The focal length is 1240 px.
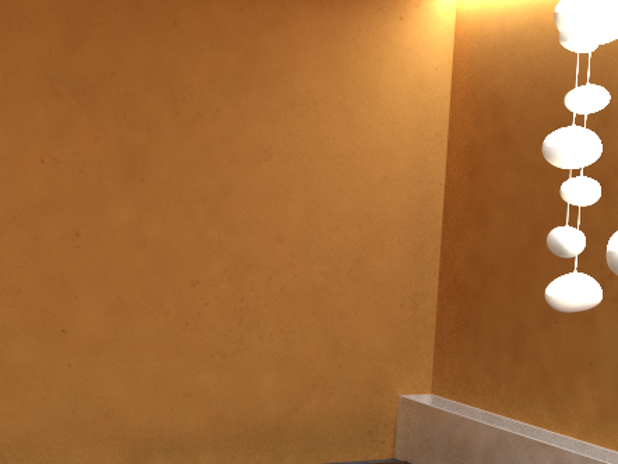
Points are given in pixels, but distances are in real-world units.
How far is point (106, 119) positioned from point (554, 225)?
2.56 meters

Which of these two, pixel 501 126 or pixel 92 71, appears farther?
pixel 501 126

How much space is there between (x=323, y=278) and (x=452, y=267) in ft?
2.84

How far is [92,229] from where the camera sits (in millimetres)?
6782

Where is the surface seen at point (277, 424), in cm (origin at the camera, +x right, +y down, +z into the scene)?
(-19, 114, 742)

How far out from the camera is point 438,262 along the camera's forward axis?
7916 mm

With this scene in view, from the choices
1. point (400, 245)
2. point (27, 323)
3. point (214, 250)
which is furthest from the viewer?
point (400, 245)

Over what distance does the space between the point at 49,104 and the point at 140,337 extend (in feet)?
4.54

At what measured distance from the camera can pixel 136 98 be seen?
6.85 meters

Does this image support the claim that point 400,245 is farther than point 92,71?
Yes

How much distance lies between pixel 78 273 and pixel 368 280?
1.85 m

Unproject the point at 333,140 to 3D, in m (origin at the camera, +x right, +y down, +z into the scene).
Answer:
(0.15, -0.55, 7.48)

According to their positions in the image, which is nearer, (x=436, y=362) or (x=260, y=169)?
(x=260, y=169)

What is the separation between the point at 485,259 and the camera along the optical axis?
7.50 m

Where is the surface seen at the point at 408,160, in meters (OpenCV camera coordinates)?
(0.63, -0.45, 7.75)

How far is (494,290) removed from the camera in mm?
7421

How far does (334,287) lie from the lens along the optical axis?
7.55m

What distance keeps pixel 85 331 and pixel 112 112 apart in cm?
120

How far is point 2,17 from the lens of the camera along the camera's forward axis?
21.2ft

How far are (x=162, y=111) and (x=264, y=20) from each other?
2.74ft

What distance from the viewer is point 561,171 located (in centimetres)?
692

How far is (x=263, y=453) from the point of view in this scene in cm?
739

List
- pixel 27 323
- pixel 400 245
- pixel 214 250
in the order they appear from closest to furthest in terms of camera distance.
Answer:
pixel 27 323
pixel 214 250
pixel 400 245
